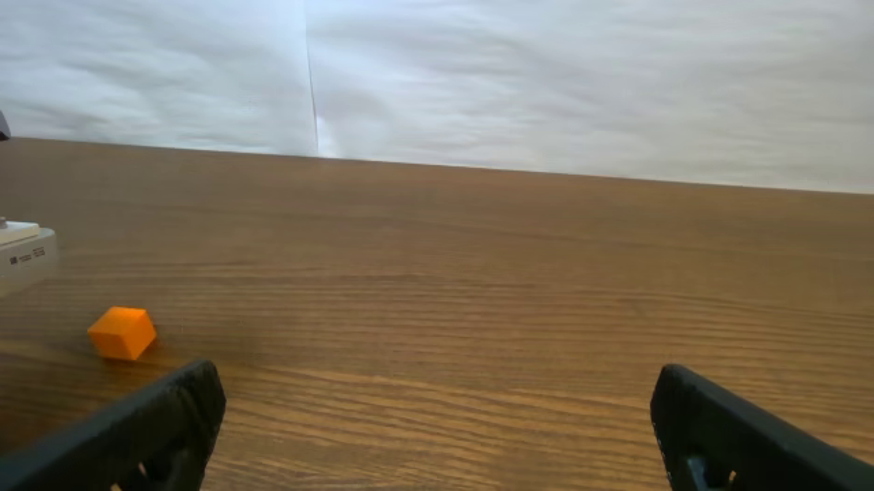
Left or right: which way must the jaws travel to line up with the orange cube near column 123, row 332?
1: right 2: left
=> 2
Depth reading at the orange cube near column 123, row 332?
1: 8.3in 2: 12.2in
=> 2
